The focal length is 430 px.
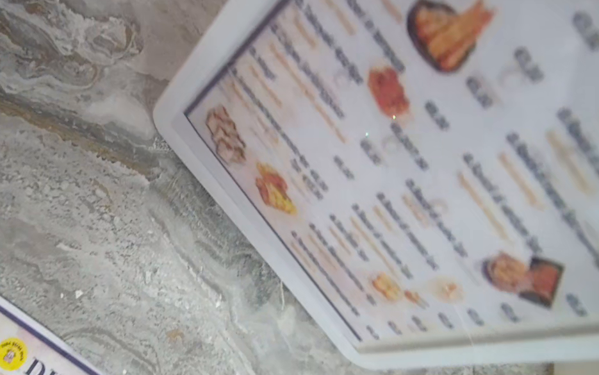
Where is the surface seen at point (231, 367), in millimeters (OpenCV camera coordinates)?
(-36, 87, 216)

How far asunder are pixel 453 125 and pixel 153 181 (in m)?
0.129

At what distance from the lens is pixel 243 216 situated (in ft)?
0.695

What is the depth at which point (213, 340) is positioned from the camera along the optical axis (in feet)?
0.696

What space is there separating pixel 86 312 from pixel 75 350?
1.7 cm

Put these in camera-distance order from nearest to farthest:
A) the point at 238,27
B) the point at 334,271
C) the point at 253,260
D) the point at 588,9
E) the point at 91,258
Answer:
the point at 588,9
the point at 238,27
the point at 91,258
the point at 334,271
the point at 253,260

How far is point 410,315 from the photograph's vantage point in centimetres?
19.9

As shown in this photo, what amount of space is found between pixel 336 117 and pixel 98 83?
0.374 ft

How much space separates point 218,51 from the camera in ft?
0.540

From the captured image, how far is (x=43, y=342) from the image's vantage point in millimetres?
165

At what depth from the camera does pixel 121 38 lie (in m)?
0.201

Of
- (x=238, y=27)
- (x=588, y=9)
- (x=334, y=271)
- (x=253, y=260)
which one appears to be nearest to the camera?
(x=588, y=9)

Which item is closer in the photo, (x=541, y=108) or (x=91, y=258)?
(x=541, y=108)

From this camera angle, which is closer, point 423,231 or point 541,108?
point 541,108

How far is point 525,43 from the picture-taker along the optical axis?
0.130 metres

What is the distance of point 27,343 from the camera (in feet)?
0.528

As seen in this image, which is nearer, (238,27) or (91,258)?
(238,27)

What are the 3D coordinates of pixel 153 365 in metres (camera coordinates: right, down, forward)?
(-0.070, 0.080, 0.193)

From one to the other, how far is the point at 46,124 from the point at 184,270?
0.305 ft

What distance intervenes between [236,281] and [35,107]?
0.127 metres

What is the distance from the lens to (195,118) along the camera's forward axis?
7.43 inches

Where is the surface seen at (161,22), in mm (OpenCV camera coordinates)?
(-71, -79, 214)

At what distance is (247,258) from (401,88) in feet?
0.388
